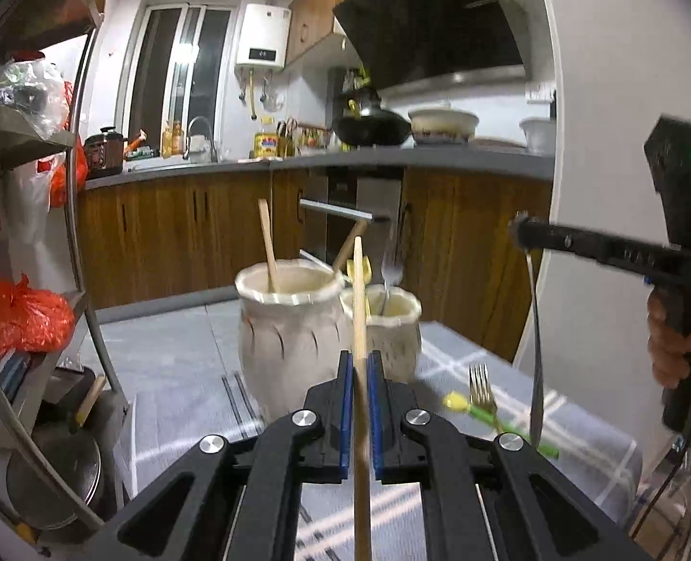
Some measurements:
* **viewer distance to the point at <374, 248>:** 0.85 m
* **viewer distance to the point at <179, 392>:** 0.26 m
* **viewer distance to the point at <341, 498>:** 0.18 m
* **viewer distance to the point at <516, 366>:** 0.39 m
